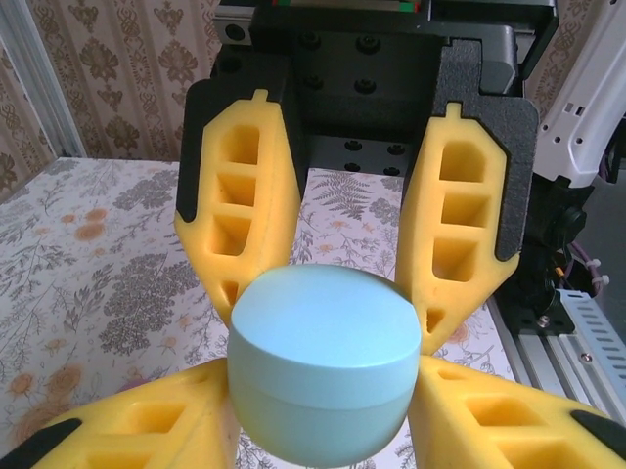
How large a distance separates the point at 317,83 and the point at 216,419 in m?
0.10

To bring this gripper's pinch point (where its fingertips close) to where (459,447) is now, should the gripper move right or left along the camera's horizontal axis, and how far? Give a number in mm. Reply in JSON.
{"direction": "right", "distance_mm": 22}

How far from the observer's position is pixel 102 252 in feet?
1.66

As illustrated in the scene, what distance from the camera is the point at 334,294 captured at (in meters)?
0.08

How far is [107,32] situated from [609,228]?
86.2cm

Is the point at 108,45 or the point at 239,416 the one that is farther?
the point at 108,45

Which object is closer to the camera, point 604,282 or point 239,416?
point 239,416

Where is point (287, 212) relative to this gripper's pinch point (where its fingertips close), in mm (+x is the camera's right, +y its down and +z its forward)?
(-11, -41, 22)

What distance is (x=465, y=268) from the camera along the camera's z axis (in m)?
0.10

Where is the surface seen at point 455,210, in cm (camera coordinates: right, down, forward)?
(3.5, -0.6, 9.6)

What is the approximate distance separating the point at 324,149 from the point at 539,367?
364 mm

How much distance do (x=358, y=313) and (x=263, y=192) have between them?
0.04 metres

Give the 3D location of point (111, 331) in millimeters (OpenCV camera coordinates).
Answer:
(-221, 104, 407)

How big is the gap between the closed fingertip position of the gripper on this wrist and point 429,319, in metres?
0.03

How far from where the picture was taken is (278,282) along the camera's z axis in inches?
3.53

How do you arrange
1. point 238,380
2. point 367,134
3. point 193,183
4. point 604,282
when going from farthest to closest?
point 604,282, point 367,134, point 193,183, point 238,380

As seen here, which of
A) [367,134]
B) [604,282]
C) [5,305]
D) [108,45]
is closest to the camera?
[367,134]

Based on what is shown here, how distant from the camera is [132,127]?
737 mm

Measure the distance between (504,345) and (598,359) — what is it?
92 millimetres

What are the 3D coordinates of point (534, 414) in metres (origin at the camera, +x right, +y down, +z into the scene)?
(0.038, 0.031, 0.065)

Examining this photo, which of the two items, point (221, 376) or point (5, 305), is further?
point (5, 305)

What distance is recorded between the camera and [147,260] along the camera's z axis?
495mm

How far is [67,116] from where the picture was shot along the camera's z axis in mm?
722

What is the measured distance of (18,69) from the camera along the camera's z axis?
2.127 feet

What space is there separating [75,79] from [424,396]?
825 millimetres

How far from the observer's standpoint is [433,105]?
92 mm

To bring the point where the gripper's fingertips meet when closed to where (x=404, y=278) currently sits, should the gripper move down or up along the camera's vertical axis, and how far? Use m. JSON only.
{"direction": "up", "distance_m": 0.023}
